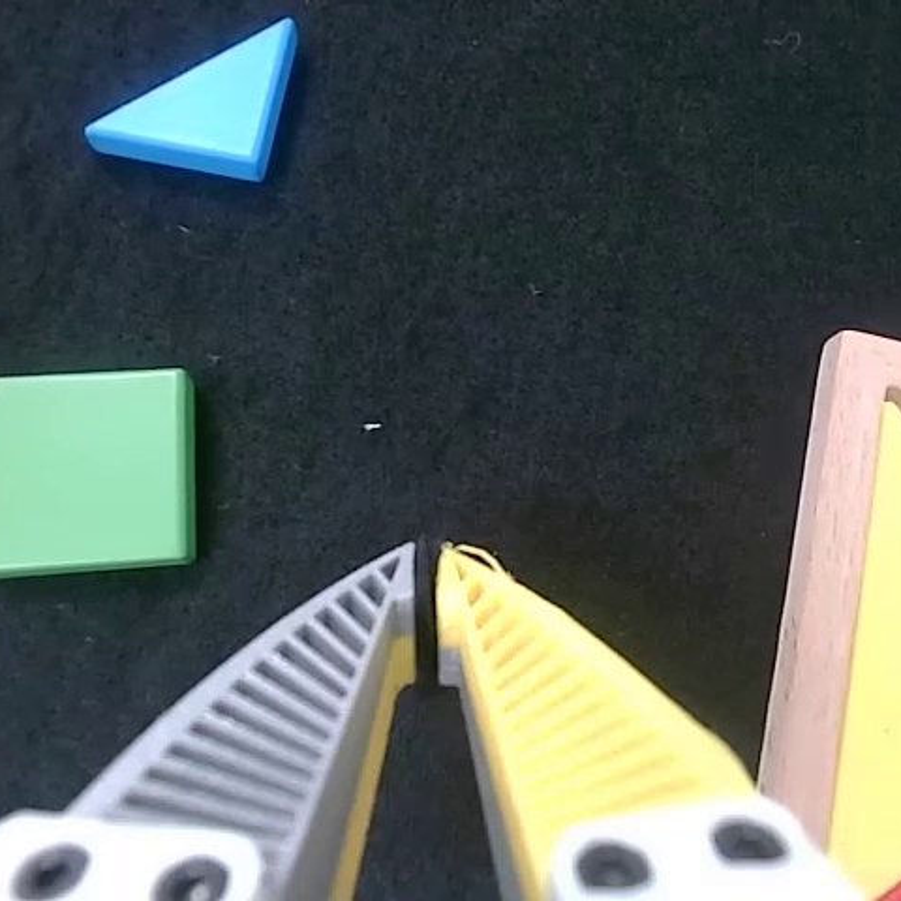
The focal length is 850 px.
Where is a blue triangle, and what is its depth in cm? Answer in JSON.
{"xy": [211, 111], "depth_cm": 17.1}
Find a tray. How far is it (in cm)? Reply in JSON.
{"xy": [813, 584], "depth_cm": 16.1}
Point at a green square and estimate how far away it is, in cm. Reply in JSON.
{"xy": [87, 472], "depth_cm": 15.1}
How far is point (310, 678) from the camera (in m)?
0.106
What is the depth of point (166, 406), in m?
0.155
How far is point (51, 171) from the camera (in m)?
0.173
